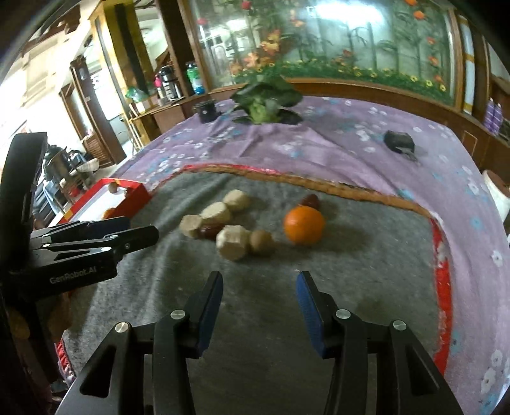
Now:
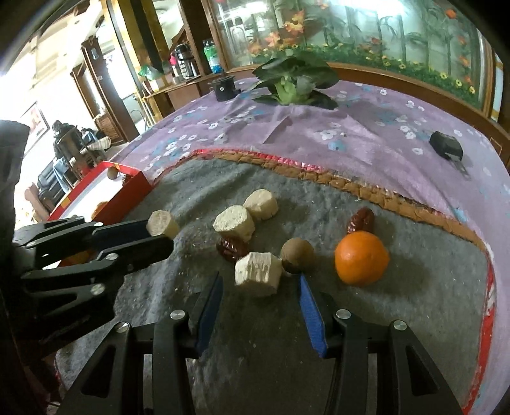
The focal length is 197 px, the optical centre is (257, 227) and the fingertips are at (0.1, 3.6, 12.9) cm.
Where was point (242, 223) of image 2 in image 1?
[221, 212]
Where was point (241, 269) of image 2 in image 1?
[219, 237]
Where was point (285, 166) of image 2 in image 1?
[254, 172]
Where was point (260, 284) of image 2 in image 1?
[233, 244]
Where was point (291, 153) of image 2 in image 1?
[260, 163]
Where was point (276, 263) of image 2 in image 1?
[244, 233]
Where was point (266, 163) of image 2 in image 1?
[239, 172]
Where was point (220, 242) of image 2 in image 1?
[205, 229]
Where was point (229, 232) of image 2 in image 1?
[211, 219]
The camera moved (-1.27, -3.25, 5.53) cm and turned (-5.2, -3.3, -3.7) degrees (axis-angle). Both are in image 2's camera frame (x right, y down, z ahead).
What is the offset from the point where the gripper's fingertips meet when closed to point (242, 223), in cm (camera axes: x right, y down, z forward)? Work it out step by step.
In image 1: (221, 212)
Lens distortion: small
Without the rotation = (221, 212) rotated by (5.2, 3.3, 3.7) degrees = (234, 192)
Shift in y = 192 - 223 = -31 px
Pixels from centre = 192 - 227 = -35 px
Depth = (focal length * move down - pixels from centre * move ahead) / shift = (197 * (-3.25) - (-35) * 5.53) / (-31) = (-640.25 - (-193.55)) / (-31) = -446.7 / (-31) = 14.4 cm
Right of the camera = (x - centre x) * depth / focal length = (242 - 257) * 14.4 / 197 = -1.1 cm
Down from the camera = (y - centre y) * depth / focal length = (223 - 227) * 14.4 / 197 = -0.3 cm
Offset = (right, down, depth) - fingertips = (-1.1, -0.3, 14.4) - (0.1, 3.6, 12.9) = (-1.2, -3.9, 1.5) cm
Between the fingers? no
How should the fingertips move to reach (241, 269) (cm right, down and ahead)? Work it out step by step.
In image 1: (219, 237)
Lens distortion: small
Without the rotation = (219, 237) rotated by (5.2, 3.3, 3.7) degrees = (231, 217)
Shift in y = 217 - 269 = -52 px
Pixels from centre = 217 - 227 = -10 px
Depth = (focal length * move down - pixels from centre * move ahead) / shift = (197 * (-3.25) - (-10) * 5.53) / (-52) = (-640.25 - (-55.3)) / (-52) = -584.95 / (-52) = 11.2 cm
Right of the camera = (x - centre x) * depth / focal length = (241 - 257) * 11.2 / 197 = -0.9 cm
Down from the camera = (y - centre y) * depth / focal length = (269 - 227) * 11.2 / 197 = 2.4 cm
Offset = (right, down, depth) - fingertips = (-0.9, 2.4, 11.2) - (0.1, 3.6, 12.9) = (-1.0, -1.2, -1.7) cm
Between the fingers? maybe
